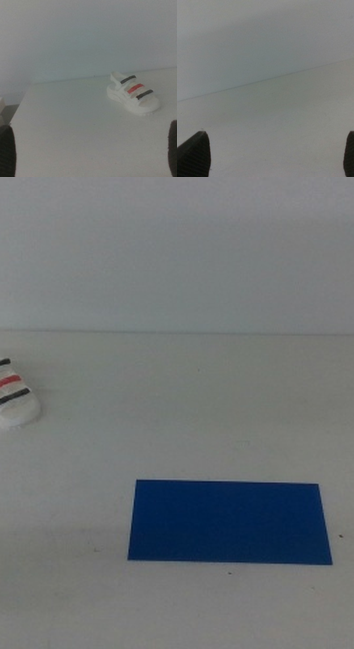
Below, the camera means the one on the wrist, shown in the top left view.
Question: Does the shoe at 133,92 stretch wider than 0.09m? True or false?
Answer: False.

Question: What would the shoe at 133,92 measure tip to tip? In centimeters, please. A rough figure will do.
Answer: ~11cm.

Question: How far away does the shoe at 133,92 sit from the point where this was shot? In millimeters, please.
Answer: ~474mm.

